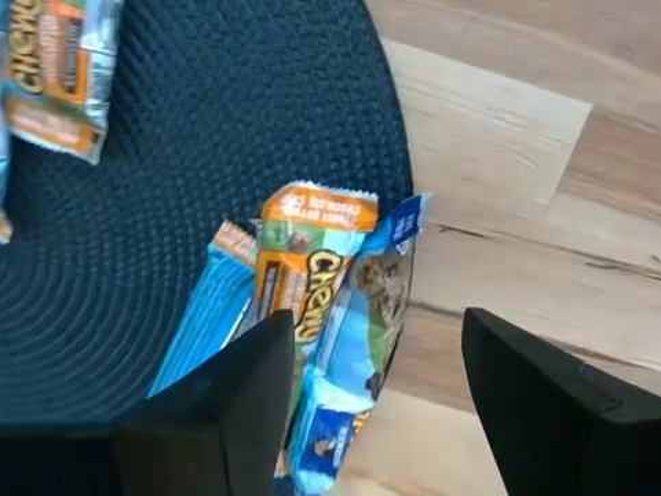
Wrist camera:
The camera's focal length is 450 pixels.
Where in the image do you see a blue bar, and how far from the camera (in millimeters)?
(x=362, y=338), 157 mm
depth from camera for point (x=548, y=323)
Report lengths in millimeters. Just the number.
177
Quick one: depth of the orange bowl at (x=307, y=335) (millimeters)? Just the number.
not in the image
